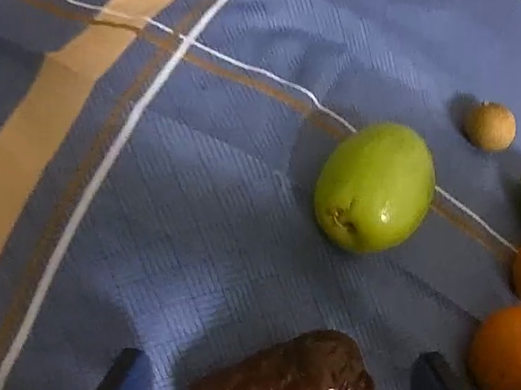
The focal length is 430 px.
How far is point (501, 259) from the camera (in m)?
0.173
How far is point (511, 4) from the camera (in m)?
0.243
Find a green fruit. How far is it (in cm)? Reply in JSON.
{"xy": [373, 193], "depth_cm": 12.9}
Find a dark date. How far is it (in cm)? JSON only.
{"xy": [303, 388], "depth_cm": 11.1}
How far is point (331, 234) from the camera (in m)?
0.142
